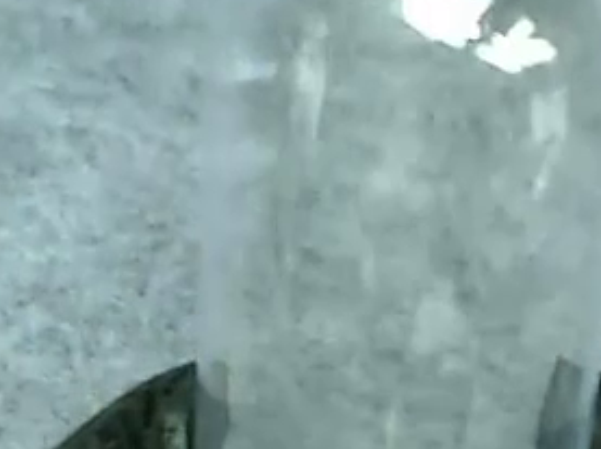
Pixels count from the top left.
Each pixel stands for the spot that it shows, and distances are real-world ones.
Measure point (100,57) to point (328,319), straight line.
around 1.7 in
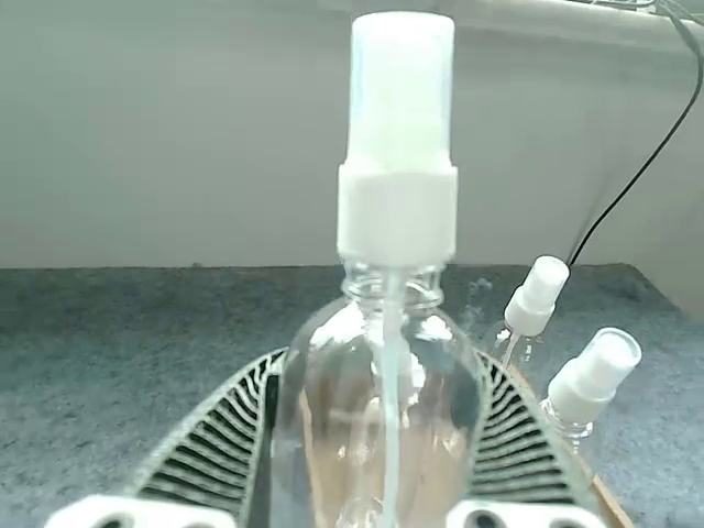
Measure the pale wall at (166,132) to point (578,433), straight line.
around 15.2 in
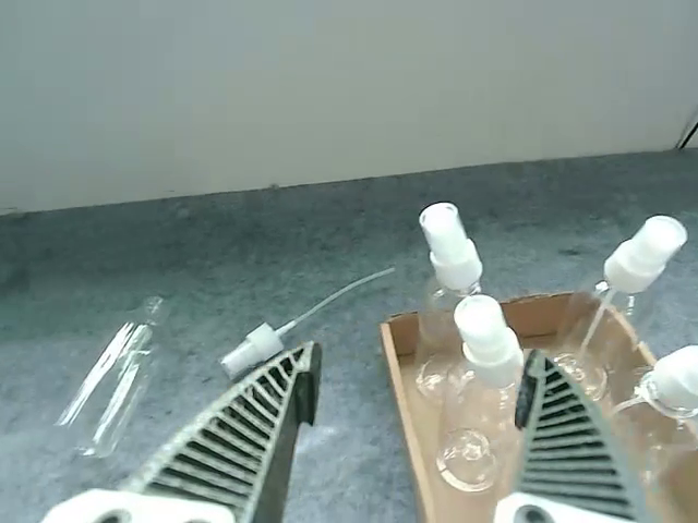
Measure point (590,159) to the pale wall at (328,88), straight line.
around 11.0 in
